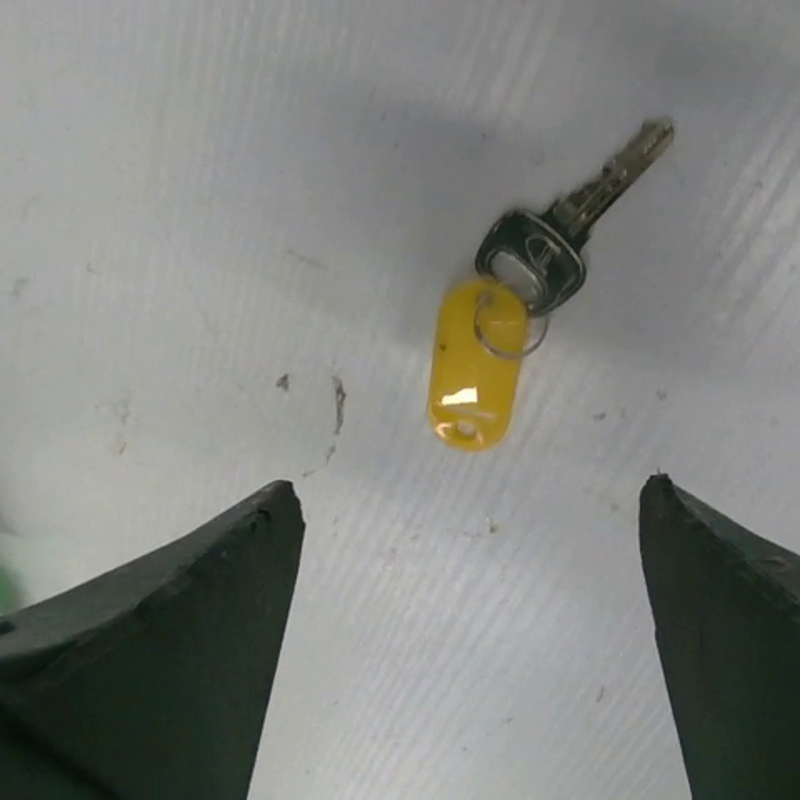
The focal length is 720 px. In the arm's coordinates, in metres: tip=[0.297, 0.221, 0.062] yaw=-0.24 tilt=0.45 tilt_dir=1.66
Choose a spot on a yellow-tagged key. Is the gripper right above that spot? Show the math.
Yellow-tagged key: at (470, 375)
Where the gripper would land: (492, 410)
Offset right in the picture ≈ -0.005 m
Offset up in the picture ≈ 0.009 m
Picture right, in the arm's axes = (cos(yaw), sin(yaw)) = (cos(-0.24), sin(-0.24)) = (0.971, -0.238)
Picture up, in the arm's axes = (-sin(yaw), cos(yaw)) = (0.238, 0.971)
Move = offset right * picture right + offset up * picture up = -0.005 * (0.971, -0.238) + 0.009 * (0.238, 0.971) = (-0.003, 0.010) m
New position = tip + move = (0.297, 0.221) + (-0.003, 0.010) = (0.294, 0.231) m
Distance to move = sqrt((-0.003)^2 + 0.010^2) = 0.010 m
Lined up (within 0.02 m)? 0.010 < 0.02, so yes
